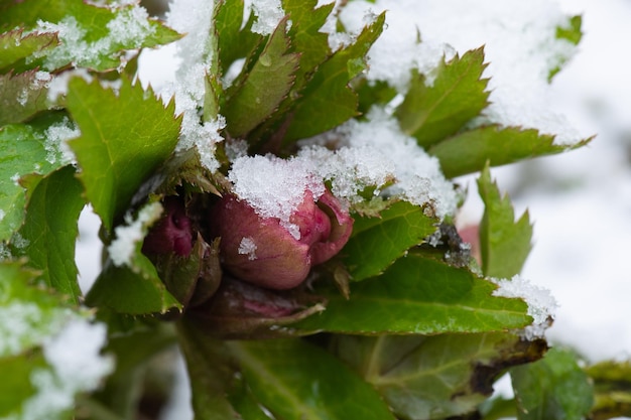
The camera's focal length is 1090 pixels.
Guess how far the spot at pixel (7, 327) is from the lens.
a. 0.422 metres
b. 0.264 metres
c. 0.103 metres
d. 0.165 metres
d
In this picture, how far from the camera is the small pink bud seen at (276, 243)?
a. 0.376 metres
b. 0.196 metres
c. 0.723 metres
b
Could you work out the distance between the small pink bud seen at (276, 243) and the green leaf seen at (417, 302)?
a. 0.036 metres
b. 0.018 metres
a
Estimate how far from the lens the green leaf seen at (417, 302) is.
a. 0.463 metres
b. 0.216 metres
b
